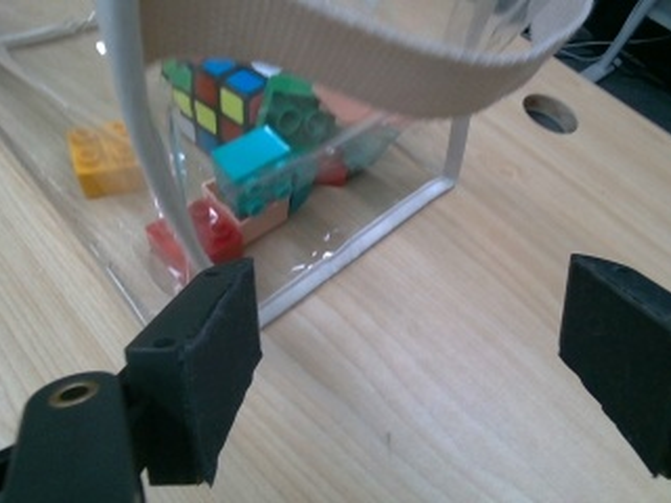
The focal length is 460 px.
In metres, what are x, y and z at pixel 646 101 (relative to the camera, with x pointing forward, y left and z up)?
(1.653, -1.196, 0.577)

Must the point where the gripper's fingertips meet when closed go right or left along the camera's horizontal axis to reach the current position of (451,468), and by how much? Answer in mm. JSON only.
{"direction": "right", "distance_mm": 33}

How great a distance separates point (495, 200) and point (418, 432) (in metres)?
0.163

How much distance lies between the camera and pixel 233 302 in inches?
3.34

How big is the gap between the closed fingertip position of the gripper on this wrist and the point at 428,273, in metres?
0.145

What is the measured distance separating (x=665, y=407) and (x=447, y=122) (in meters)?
0.293

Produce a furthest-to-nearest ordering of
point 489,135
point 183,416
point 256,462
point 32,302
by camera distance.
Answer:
point 489,135 > point 32,302 > point 256,462 > point 183,416

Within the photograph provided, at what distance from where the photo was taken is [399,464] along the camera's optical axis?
7.63 inches

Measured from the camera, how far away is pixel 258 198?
8.57 inches

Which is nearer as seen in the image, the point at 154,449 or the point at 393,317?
the point at 154,449

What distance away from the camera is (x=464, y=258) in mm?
262

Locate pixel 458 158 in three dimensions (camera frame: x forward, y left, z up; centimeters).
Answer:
(28.6, -7.9, 6.0)

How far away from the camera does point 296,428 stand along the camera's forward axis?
19.6cm

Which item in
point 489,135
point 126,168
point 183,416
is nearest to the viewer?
point 183,416

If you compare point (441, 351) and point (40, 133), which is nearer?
point (441, 351)

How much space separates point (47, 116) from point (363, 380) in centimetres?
22.9

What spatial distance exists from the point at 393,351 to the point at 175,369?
0.169 metres

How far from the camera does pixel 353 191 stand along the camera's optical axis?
0.276 m

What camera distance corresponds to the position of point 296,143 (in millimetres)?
218

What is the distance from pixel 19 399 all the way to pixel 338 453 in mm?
128

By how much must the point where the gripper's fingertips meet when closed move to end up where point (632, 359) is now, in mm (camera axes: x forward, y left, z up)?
(-39, -32, -9)

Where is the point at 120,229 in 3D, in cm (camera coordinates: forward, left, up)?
(23.6, 10.7, 1.1)

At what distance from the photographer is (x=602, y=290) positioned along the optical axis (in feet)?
0.264

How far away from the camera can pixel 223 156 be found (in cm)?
20.6

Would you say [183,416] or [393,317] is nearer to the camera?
[183,416]

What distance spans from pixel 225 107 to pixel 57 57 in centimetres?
14.6

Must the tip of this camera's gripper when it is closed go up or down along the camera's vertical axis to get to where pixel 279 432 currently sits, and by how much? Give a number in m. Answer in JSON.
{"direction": "down", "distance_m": 0.068}
